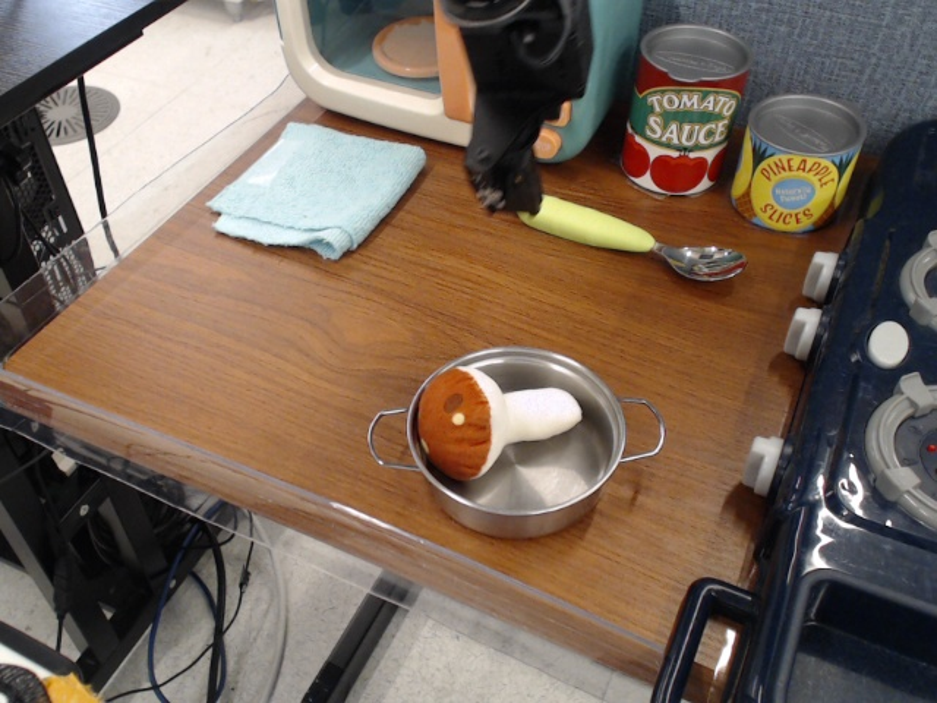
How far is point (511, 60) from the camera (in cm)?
35.3
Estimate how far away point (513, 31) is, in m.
0.338
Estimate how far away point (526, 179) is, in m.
0.379
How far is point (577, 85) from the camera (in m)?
0.358
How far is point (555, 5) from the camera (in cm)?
32.8
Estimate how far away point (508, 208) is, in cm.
41.9
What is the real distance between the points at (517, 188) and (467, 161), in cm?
2.5
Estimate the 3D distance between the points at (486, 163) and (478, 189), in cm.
3.7
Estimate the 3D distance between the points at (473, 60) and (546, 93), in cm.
3.3
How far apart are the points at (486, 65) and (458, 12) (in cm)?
2.9
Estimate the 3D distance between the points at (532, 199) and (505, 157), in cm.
3.0
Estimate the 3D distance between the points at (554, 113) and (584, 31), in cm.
9.0
